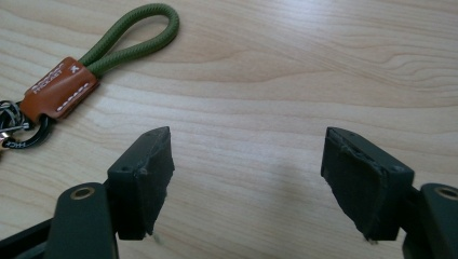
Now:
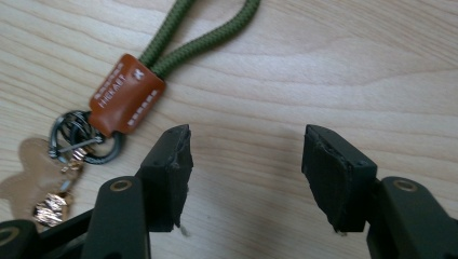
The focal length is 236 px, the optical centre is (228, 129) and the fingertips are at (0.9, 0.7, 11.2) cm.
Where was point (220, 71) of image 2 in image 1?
[146, 74]
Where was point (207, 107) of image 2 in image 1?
[136, 101]
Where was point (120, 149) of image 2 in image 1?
[44, 136]
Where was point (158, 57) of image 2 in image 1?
[95, 60]
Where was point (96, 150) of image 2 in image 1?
[19, 135]
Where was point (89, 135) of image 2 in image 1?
[17, 122]
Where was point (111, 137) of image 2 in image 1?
[39, 124]
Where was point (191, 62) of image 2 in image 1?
[122, 67]
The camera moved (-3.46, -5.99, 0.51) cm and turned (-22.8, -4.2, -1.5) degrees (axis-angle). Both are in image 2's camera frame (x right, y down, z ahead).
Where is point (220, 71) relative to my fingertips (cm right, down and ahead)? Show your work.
Match in image 1: (146, 74)
Lens distortion: small
Without the rotation = (146, 74) rotated by (22.8, 4.2, 1.5) degrees = (154, -41)
Parallax in y = -41 − 71 = -112 px
Pixels from centre = -41 − 129 = -170 px
Depth = (focal length × move down − pixels from centre × move ahead) / parallax = (236 × (-5.99) − (-170) × 0.51) / (-112) = (-1413.64 − (-86.7)) / (-112) = -1326.94 / (-112) = 11.8 cm
Right of the camera = (x − centre x) × depth / focal length = (220 − 228) × 11.8 / 236 = -0.4 cm
Down from the camera = (y − centre y) × depth / focal length = (71 − 129) × 11.8 / 236 = -2.9 cm
From the fingertips = (right, down, depth) − fingertips = (-0.4, -2.9, 11.8) − (0.9, 0.7, 11.2) = (-1.3, -3.6, 0.6) cm
Is that point where the fingertips would close? no
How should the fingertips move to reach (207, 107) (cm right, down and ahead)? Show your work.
Match in image 1: (136, 101)
Lens distortion: small
Without the rotation = (136, 101) rotated by (22.8, 4.2, 1.5) degrees = (146, -5)
Parallax in y = -5 − 107 = -112 px
Pixels from centre = -5 − 129 = -134 px
Depth = (focal length × move down − pixels from centre × move ahead) / parallax = (236 × (-5.99) − (-134) × 0.51) / (-112) = (-1413.64 − (-68.34)) / (-112) = -1345.3 / (-112) = 12.0 cm
Right of the camera = (x − centre x) × depth / focal length = (207 − 228) × 12.0 / 236 = -1.1 cm
Down from the camera = (y − centre y) × depth / focal length = (107 − 129) × 12.0 / 236 = -1.1 cm
From the fingertips = (right, down, depth) − fingertips = (-1.1, -1.1, 12.0) − (0.9, 0.7, 11.2) = (-2.0, -1.8, 0.8) cm
Is that point where the fingertips would close? maybe
